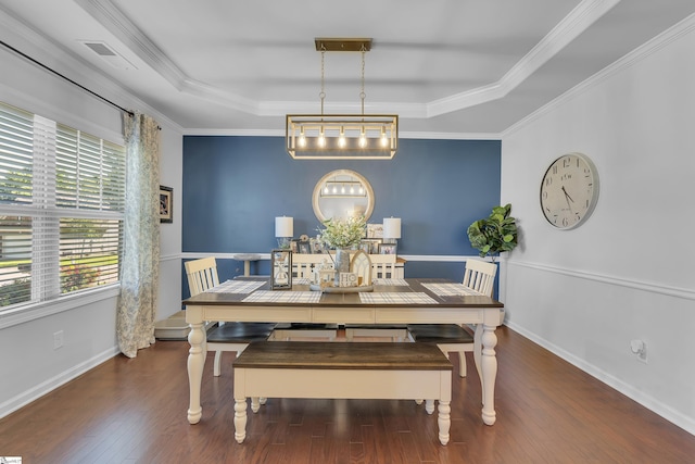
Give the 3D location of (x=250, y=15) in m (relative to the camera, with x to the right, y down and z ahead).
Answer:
(-0.73, -1.62, 2.56)

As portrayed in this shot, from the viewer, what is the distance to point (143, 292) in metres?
3.64

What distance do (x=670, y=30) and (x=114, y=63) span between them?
427cm

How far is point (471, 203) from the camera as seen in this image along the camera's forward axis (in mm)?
4957

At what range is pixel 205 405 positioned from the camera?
2.49 metres

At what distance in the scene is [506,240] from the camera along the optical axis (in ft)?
14.4

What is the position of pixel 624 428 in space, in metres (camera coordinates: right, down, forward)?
(1.82, 1.29, 2.24)

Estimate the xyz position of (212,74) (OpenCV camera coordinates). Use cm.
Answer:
(-138, -161, 350)

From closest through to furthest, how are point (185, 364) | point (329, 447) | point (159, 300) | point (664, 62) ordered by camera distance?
point (329, 447)
point (664, 62)
point (185, 364)
point (159, 300)

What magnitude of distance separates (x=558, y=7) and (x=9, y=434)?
4525 mm

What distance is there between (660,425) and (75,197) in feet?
15.8

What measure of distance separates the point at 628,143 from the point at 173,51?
3944 mm

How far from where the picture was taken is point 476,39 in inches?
111

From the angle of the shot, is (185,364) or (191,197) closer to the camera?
(185,364)

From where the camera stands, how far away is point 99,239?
10.8ft

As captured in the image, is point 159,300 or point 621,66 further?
point 159,300

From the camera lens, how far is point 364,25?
2668 millimetres

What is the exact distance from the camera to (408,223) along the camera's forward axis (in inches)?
195

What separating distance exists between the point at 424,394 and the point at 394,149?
178 cm

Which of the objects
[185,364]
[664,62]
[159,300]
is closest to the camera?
[664,62]

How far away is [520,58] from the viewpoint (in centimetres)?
308

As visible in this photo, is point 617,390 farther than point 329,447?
Yes

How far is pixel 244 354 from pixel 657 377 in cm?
289
